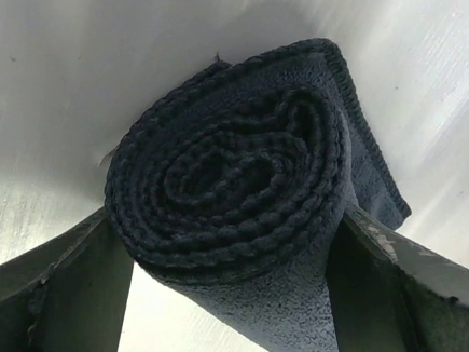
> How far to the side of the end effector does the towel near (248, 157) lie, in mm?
Right by 6 millimeters
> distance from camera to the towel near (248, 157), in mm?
Approximately 122 millimeters
